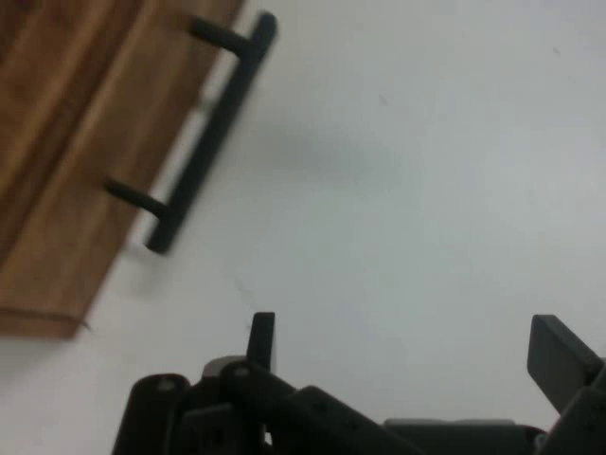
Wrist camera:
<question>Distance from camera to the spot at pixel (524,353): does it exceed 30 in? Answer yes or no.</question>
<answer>no</answer>
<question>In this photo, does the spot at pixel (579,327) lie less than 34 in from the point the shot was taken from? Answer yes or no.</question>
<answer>yes</answer>
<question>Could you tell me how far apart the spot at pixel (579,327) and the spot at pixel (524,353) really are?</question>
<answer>approximately 1.7 in</answer>
